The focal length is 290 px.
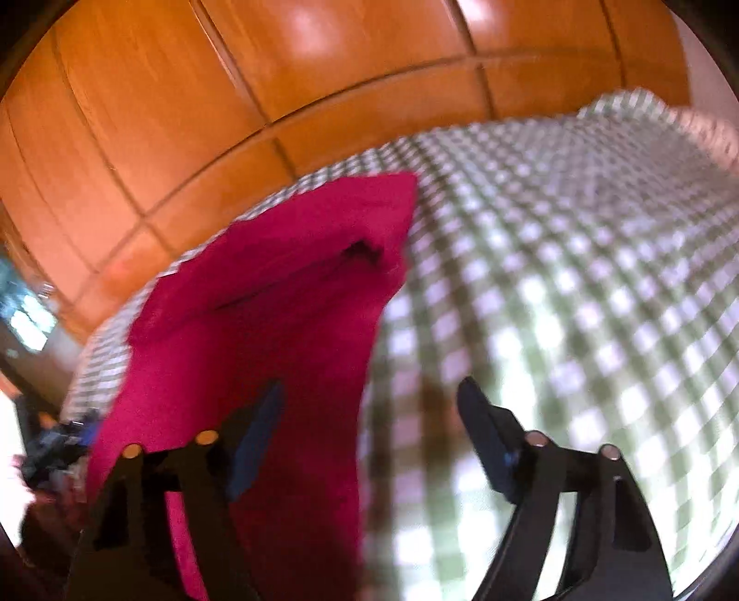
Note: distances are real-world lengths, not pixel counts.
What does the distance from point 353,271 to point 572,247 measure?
0.547 ft

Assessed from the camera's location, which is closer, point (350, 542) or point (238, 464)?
point (238, 464)

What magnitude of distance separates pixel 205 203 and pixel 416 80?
0.471 metres

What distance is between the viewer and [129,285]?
63.4 cm

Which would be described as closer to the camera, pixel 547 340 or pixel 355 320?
pixel 547 340

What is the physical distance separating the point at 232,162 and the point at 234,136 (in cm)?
5.3

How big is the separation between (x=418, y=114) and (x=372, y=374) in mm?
439

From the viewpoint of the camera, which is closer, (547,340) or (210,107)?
(547,340)

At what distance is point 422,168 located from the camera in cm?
30.3

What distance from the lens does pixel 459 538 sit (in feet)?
0.285

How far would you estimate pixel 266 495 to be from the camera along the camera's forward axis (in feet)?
0.403

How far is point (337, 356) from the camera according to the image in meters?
0.176

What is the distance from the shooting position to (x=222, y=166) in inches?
17.56

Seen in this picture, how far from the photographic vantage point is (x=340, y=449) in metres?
0.138

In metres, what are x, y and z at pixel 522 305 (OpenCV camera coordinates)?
(0.086, -0.004, 0.143)

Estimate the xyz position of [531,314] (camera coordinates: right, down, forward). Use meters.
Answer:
(0.090, 0.001, 0.138)

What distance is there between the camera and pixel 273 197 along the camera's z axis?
1.526 feet

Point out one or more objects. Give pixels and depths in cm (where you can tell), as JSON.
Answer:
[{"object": "panels", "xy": [231, 93], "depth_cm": 34.6}, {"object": "cover", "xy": [578, 278], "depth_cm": 14.1}, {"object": "garment", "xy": [287, 324]}]
